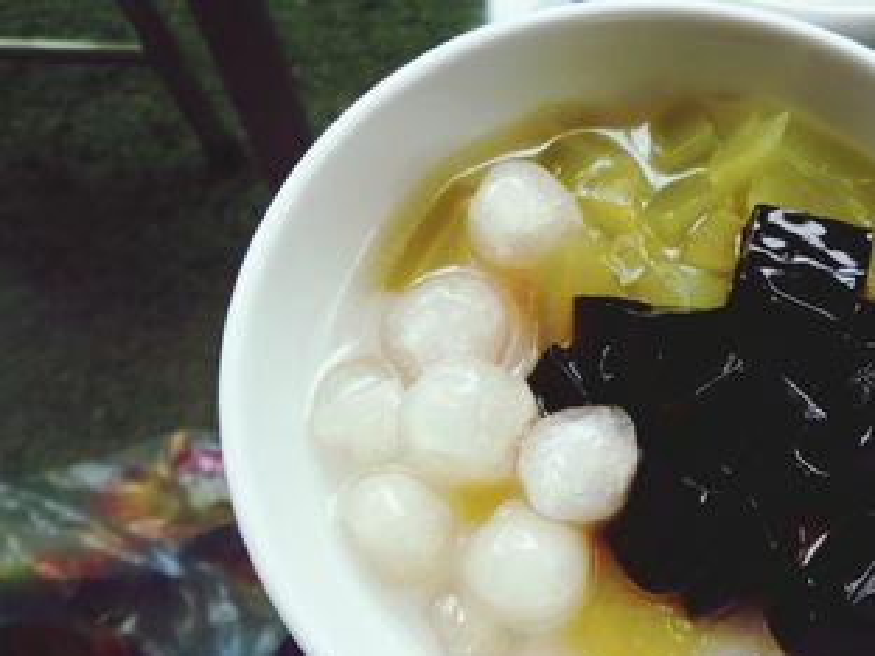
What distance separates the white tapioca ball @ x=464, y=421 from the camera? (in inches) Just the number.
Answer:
10.7
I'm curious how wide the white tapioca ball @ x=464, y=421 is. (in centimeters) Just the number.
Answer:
1.8
